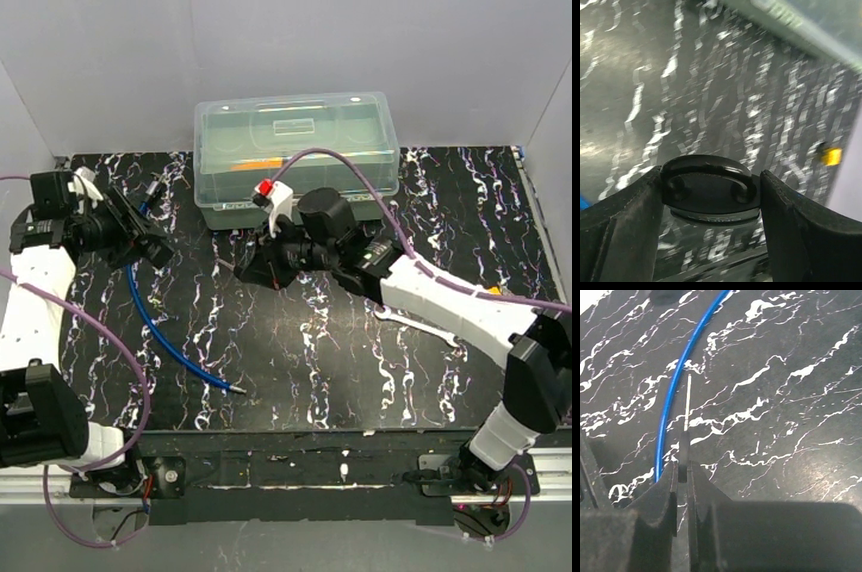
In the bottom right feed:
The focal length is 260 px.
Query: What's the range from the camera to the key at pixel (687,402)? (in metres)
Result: That's 0.384 metres.
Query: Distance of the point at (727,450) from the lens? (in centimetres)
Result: About 35.8 centimetres.
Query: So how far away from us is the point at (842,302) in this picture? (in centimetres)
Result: Close to 36.4 centimetres.
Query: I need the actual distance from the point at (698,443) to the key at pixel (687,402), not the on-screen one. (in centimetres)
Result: Around 6.5 centimetres.
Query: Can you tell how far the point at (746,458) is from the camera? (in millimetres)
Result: Around 349 millimetres.
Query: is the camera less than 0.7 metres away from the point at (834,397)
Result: yes
